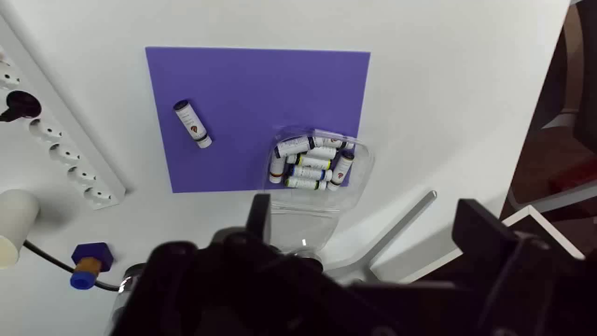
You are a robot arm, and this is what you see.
What depth would a depth sensor at the camera report for pixel (37, 44)?
(A) 314 mm
(B) 635 mm
(C) 447 mm
C
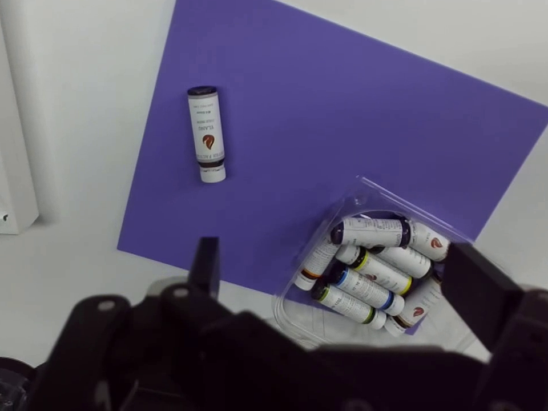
What depth would a depth sensor at the camera report for pixel (108, 303)?
(A) 105 mm
(B) 204 mm
A
